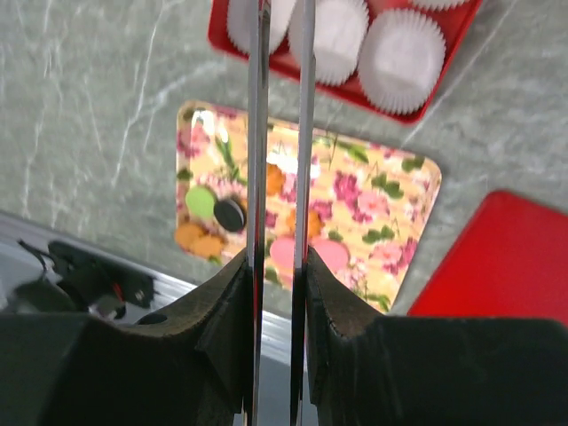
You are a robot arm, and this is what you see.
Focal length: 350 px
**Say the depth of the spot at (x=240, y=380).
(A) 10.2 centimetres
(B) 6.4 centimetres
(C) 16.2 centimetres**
A

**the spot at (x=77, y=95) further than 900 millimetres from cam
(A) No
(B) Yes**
A

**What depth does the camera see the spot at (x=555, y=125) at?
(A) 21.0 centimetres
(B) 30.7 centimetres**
B

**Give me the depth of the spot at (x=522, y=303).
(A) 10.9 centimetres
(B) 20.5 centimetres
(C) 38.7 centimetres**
C

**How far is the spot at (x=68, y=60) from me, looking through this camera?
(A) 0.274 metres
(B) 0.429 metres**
B

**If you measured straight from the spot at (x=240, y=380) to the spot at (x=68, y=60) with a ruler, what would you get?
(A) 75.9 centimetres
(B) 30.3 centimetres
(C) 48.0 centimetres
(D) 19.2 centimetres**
C

